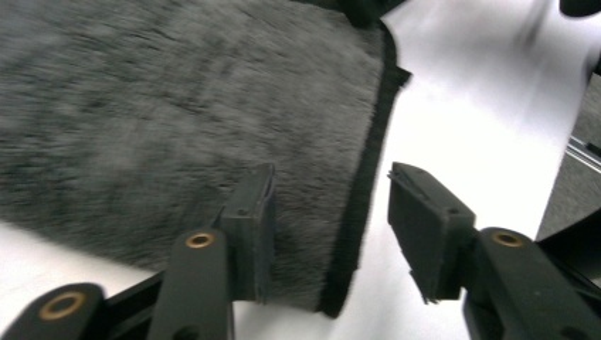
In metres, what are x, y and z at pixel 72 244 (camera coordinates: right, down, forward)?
(-0.088, 0.029, 0.117)

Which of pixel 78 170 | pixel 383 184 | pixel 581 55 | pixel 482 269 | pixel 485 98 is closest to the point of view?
pixel 482 269

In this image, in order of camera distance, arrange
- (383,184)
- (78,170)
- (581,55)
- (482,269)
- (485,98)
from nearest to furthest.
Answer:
(482,269) → (78,170) → (383,184) → (485,98) → (581,55)

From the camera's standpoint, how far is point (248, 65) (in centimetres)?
14.6

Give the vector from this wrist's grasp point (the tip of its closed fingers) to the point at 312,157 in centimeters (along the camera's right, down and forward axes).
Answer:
(-0.4, -1.3, 2.3)

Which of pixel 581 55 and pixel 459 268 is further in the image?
pixel 581 55

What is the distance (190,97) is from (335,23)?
3.44 inches

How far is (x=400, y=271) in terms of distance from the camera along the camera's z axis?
0.133 meters

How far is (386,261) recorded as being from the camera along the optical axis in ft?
0.441

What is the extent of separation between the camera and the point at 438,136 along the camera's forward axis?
165 mm

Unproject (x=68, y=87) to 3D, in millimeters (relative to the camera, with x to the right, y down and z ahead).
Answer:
(-96, -34, 126)

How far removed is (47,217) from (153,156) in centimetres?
4.4

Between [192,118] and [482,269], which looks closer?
[482,269]

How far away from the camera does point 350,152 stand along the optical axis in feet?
0.464

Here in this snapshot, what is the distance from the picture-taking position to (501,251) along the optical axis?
0.063 metres

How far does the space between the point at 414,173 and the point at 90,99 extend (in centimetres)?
12.9

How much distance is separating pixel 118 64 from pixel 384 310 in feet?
0.509

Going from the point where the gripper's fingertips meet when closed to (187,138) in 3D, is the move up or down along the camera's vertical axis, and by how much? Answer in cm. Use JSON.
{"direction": "up", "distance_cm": 2.1}

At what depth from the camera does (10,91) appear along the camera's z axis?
12.1 centimetres

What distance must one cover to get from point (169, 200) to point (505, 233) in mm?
108

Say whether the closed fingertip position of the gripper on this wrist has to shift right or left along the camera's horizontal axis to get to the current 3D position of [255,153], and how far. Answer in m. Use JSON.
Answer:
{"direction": "left", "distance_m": 0.029}

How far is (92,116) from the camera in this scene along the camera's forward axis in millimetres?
124

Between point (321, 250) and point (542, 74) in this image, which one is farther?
point (542, 74)

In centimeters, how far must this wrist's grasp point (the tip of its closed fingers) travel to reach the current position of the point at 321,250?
2.8

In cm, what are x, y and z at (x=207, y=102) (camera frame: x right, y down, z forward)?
(-4.1, -3.0, 13.5)

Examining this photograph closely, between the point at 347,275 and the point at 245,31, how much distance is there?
12.4 cm

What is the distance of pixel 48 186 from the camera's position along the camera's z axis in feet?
0.369
